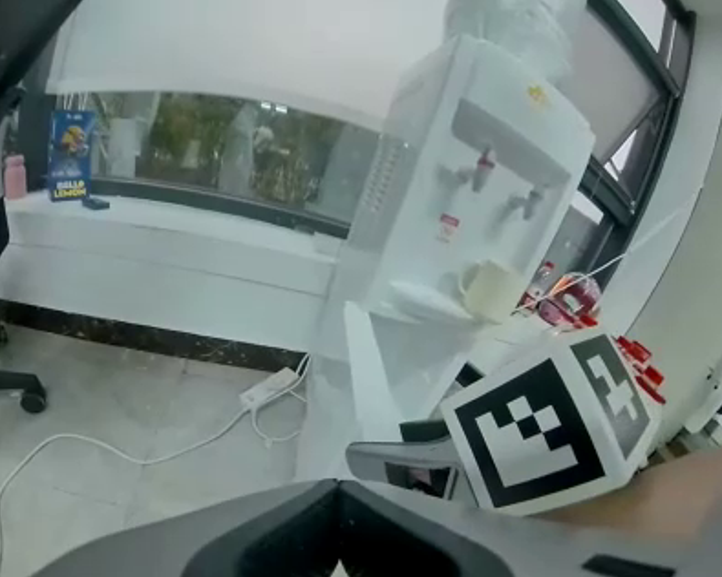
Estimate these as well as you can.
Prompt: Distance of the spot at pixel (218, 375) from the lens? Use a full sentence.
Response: From the viewpoint of this photo, the spot at pixel (218, 375) is 724 millimetres away.

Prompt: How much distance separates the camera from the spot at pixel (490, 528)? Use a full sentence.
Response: The spot at pixel (490, 528) appears at a camera distance of 58 millimetres.

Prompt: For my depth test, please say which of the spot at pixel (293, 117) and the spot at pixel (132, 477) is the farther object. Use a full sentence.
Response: Of the spot at pixel (293, 117) and the spot at pixel (132, 477), the more remote from the camera is the spot at pixel (293, 117).

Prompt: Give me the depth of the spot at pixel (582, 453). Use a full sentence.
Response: The camera sees the spot at pixel (582, 453) at a depth of 79 millimetres.

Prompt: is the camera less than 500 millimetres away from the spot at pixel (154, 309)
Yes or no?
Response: no

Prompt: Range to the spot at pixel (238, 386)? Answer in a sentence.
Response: The camera's distance to the spot at pixel (238, 386) comes out to 712 millimetres.

